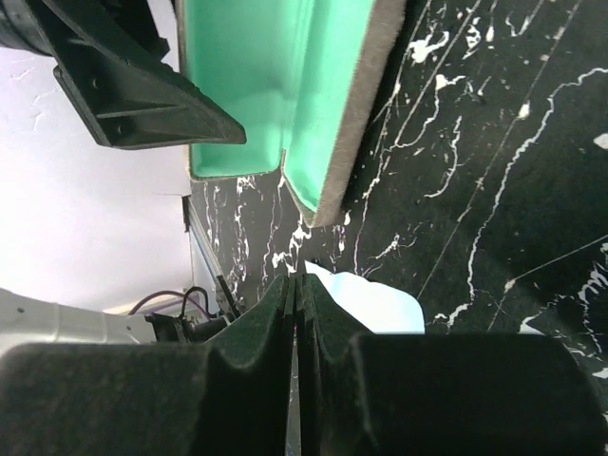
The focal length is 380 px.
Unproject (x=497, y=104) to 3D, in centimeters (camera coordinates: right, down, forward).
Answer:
(7.1, -4.7, 13.6)

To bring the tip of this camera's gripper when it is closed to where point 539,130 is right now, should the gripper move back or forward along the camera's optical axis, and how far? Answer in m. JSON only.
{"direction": "back", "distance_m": 0.024}

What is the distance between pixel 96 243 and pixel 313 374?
76.1 cm

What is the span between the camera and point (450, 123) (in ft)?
0.512

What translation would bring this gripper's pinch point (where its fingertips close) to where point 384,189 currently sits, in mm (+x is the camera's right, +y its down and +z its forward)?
(51, -40, 54)

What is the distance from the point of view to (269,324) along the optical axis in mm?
91

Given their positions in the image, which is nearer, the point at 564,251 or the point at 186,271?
the point at 564,251

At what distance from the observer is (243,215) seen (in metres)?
0.437

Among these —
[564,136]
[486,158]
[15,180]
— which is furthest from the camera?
[15,180]

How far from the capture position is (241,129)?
0.206 m

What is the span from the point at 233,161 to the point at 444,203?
146 mm

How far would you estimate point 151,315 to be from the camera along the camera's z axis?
50.3 centimetres

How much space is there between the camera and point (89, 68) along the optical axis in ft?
0.612

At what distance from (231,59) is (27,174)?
0.538m

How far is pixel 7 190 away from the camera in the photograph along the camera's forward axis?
0.583 meters

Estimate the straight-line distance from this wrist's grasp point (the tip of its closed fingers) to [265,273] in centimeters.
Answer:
26.3

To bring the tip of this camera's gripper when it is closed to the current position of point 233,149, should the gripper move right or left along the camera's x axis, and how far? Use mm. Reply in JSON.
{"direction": "left", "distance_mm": 40}

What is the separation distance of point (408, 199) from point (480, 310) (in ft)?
0.203

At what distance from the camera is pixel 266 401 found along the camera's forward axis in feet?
0.221

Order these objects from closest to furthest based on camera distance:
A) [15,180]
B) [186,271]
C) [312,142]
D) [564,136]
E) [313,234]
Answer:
[564,136]
[312,142]
[313,234]
[15,180]
[186,271]

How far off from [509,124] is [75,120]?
612 millimetres

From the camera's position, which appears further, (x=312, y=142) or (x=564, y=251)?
(x=312, y=142)

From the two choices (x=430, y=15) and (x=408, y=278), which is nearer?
(x=430, y=15)

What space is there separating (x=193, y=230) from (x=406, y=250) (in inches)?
24.90

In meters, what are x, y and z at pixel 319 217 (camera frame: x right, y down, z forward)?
(0.010, -0.009, 0.245)

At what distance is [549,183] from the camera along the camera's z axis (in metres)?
0.126

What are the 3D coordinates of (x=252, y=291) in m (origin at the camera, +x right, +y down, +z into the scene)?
(-0.066, 0.075, 0.470)
